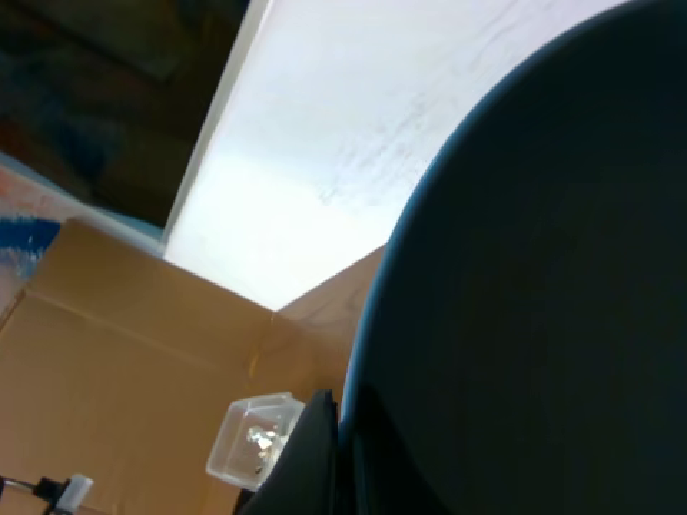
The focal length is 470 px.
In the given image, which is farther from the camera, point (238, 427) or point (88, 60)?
point (88, 60)

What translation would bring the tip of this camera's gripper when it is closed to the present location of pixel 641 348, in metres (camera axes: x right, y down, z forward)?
(0.096, -0.006, 0.052)

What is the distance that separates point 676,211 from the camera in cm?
14.6

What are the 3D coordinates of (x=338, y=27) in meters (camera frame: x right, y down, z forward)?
(-0.006, -0.248, 0.498)

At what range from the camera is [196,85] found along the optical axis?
3.504ft

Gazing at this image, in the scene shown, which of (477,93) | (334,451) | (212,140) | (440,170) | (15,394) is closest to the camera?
(334,451)

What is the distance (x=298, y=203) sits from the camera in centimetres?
82.0

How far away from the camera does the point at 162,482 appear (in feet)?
3.531

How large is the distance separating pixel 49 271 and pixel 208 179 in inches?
21.84

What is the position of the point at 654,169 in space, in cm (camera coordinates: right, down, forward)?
(9.3, -2.6, 14.0)

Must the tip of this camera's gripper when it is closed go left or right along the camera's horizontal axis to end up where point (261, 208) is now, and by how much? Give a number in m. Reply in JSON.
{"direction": "left", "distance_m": 0.152}

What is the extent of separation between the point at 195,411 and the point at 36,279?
1.625 feet

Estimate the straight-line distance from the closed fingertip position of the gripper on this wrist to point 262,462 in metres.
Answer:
0.812

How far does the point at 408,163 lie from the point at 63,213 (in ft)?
3.112

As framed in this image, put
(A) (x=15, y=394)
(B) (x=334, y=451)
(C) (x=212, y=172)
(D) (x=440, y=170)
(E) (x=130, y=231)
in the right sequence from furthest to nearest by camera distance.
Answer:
(E) (x=130, y=231) → (A) (x=15, y=394) → (C) (x=212, y=172) → (D) (x=440, y=170) → (B) (x=334, y=451)

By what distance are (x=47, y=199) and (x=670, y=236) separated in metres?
1.318

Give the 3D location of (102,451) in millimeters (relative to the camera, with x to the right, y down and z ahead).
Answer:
(-548, 441, 1035)

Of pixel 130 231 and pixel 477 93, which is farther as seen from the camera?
pixel 130 231

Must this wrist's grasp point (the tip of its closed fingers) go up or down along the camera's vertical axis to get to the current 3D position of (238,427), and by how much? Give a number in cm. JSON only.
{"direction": "down", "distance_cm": 28.2}

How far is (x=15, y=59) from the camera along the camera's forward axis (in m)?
1.013

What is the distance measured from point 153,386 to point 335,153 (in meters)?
0.796

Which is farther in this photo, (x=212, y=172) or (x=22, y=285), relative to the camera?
(x=22, y=285)

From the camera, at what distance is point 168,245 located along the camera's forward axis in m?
1.171

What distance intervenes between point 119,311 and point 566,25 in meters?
1.107

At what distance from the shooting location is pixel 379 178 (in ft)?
2.261

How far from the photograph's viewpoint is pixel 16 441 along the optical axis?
3.166 feet

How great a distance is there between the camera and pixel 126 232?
3.950 ft
